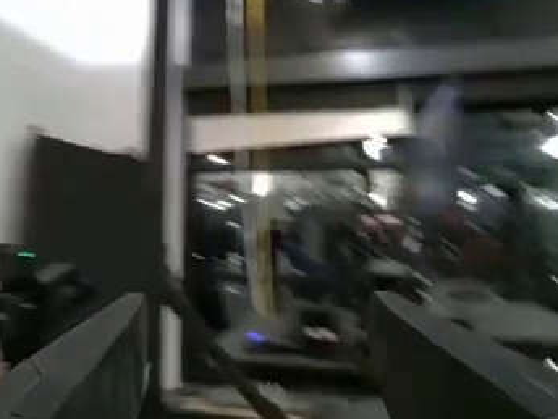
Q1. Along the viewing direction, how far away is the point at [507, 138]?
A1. ~3.77 m

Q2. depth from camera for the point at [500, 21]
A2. ~3.64 m

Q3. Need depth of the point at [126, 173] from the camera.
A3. ~3.74 m

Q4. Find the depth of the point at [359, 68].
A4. ~3.77 m

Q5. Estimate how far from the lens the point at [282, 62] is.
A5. ~3.83 m

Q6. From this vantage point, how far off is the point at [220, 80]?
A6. ~3.94 m

